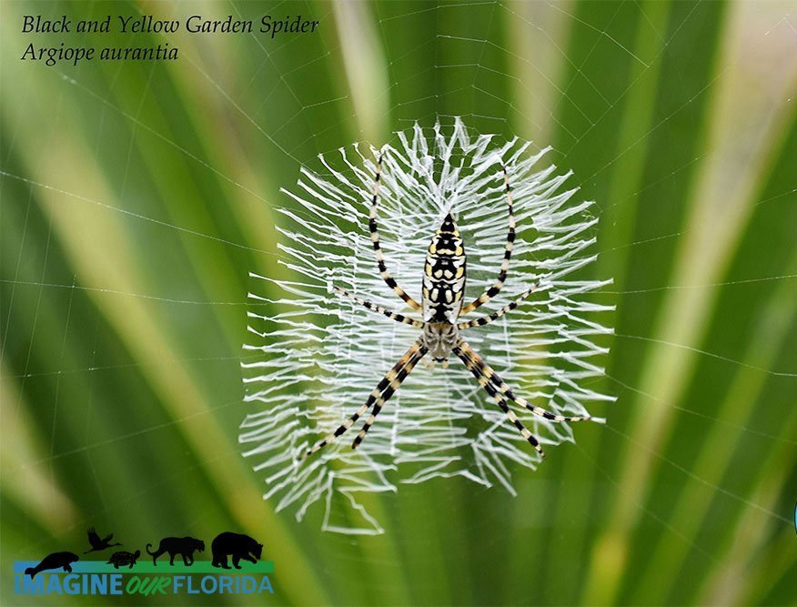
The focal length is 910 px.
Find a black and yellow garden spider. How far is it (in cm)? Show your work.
Location: (441, 322)
Endpoints: (381, 156), (542, 456)
Span in the image = √((542 - 381)² + (456 - 156)²) = 340 px
Actual span ≈ 5.8 cm
Distance from the camera = focal length × actual span / span in the image = 910 × 5.8 / 340 = 15.5 cm
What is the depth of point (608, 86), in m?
0.10
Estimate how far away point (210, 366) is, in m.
0.12
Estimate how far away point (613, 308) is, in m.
0.11
